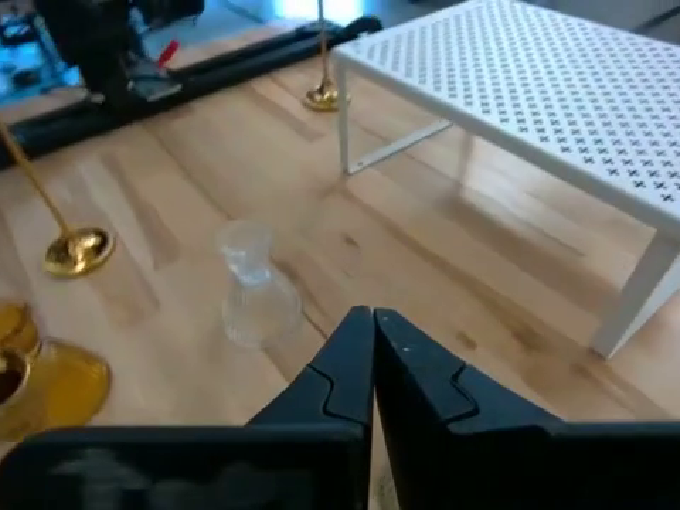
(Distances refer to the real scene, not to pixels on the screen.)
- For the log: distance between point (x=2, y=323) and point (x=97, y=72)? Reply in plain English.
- The Euclidean distance from point (x=2, y=323) to point (x=97, y=72) measures 417 millimeters.
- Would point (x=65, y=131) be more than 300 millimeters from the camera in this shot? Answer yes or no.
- Yes.
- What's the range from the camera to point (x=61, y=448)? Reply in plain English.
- The range from the camera to point (x=61, y=448) is 34 millimeters.
